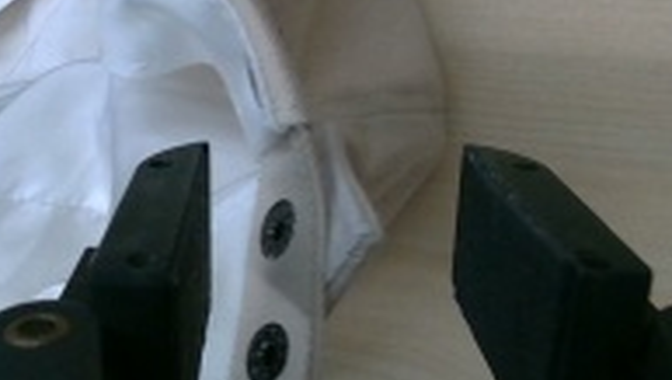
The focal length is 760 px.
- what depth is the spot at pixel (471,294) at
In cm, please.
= 10.3
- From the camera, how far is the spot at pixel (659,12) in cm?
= 19.1
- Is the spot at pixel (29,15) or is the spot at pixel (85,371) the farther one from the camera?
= spot at pixel (29,15)
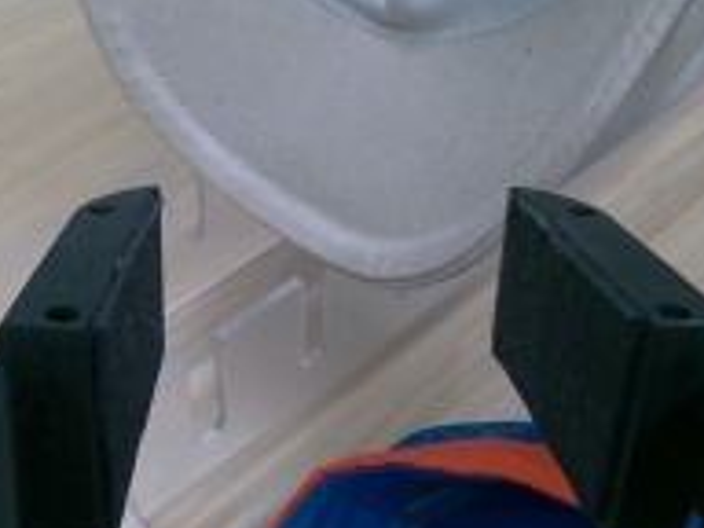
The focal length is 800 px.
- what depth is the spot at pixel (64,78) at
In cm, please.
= 37.9
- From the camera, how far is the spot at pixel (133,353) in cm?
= 9.1
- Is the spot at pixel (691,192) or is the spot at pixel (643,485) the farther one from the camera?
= spot at pixel (691,192)
